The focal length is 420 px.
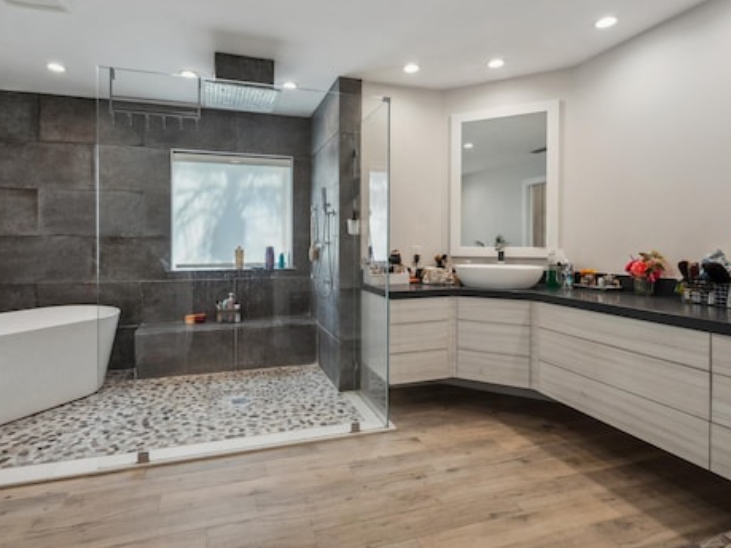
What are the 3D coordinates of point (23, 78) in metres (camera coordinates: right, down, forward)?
(-2.79, -1.59, 3.16)

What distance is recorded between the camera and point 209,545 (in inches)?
68.9

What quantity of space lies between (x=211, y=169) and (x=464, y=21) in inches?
73.2

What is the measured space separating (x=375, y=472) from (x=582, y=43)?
2.99 meters

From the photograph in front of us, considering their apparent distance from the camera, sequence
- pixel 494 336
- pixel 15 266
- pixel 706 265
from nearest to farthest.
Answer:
pixel 706 265 < pixel 494 336 < pixel 15 266

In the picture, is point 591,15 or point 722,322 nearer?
point 722,322

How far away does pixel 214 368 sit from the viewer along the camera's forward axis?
3071mm

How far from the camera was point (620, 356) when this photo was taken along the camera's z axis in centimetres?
224

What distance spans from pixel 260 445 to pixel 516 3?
2.95 m

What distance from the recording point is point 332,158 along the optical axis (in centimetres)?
321

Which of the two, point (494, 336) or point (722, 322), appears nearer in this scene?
point (722, 322)

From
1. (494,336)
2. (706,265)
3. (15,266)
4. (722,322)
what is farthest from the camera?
(15,266)

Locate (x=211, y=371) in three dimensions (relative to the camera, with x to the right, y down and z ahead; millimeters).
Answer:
(-1148, 716, 3065)

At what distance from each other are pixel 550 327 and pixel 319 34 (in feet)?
7.71

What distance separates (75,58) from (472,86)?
3.05m

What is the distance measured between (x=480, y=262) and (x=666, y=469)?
170 cm

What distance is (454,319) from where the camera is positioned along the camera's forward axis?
120 inches

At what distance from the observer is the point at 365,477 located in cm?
225

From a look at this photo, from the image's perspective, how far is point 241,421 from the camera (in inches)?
109

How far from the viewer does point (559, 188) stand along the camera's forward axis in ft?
10.7

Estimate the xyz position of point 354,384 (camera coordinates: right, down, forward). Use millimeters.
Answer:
(-101, 854, 3318)

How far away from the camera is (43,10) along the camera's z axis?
2.24 metres

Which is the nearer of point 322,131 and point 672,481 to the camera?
point 672,481
